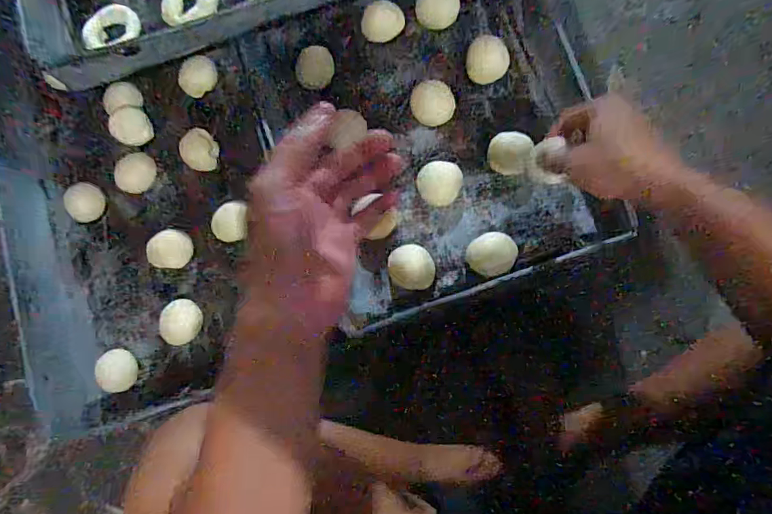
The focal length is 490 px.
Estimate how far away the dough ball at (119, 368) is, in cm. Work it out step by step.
Edges: (116, 348), (116, 394)
Real size ≈ 6.2 cm
Size in pixels = 394 − 348 = 46 px
Depth = focal length × real size / size in pixels = 490 × 6.2 / 46 = 66.0 cm
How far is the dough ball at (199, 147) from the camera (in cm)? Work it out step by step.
Edges: (199, 128), (199, 172)
Real size ≈ 6.3 cm
Size in pixels = 172 − 128 = 44 px
Depth = focal length × real size / size in pixels = 490 × 6.3 / 44 = 70.2 cm
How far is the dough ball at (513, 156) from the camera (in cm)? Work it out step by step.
Edges: (486, 153), (532, 153)
Real size ≈ 6.0 cm
Size in pixels = 532 − 486 = 46 px
Depth = focal length × real size / size in pixels = 490 × 6.0 / 46 = 63.9 cm
